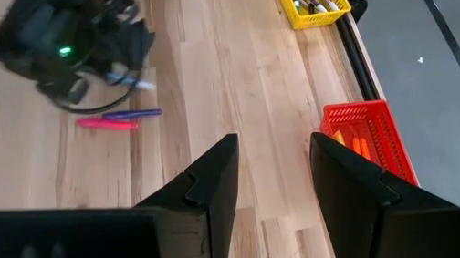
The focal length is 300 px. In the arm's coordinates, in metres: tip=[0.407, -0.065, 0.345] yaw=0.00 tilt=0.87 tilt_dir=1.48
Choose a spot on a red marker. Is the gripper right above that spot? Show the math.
Red marker: pixel (90, 122)
Spot straight below the gripper: (229, 226)
Gap right in the image ≈ -0.214 m
Gap up in the image ≈ 0.137 m
Image right, in the arm's axes = (cos(yaw), sin(yaw)) = (cos(0.00), sin(0.00)) = (1.000, 0.000)
Image up, in the arm's axes = (-sin(yaw), cos(yaw)) = (0.000, 1.000)
Move = gap right × image right + gap up × image up = -0.214 × (1.000, 0.000) + 0.137 × (0.000, 1.000) = (-0.214, 0.137) m
Target = tip + move = (0.407, -0.065) + (-0.214, 0.137) = (0.193, 0.072) m
Length of the move = √((-0.214)² + 0.137²) = 0.254 m
Lined up (within 0.02 m)? 0.254 ≥ 0.02, so no
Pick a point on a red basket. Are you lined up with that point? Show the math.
Red basket: pixel (362, 119)
Spot straight below the gripper: (229, 226)
Gap right in the image ≈ 0.223 m
Gap up in the image ≈ 0.172 m
Image right, in the arm's axes = (cos(yaw), sin(yaw)) = (cos(0.00), sin(0.00)) = (1.000, 0.000)
Image up, in the arm's axes = (-sin(yaw), cos(yaw)) = (0.000, 1.000)
Move = gap right × image right + gap up × image up = 0.223 × (1.000, 0.000) + 0.172 × (0.000, 1.000) = (0.223, 0.172) m
Target = tip + move = (0.407, -0.065) + (0.223, 0.172) = (0.630, 0.107) m
Length of the move = √(0.223² + 0.172²) = 0.282 m
Lined up (within 0.02 m)? 0.282 ≥ 0.02, so no
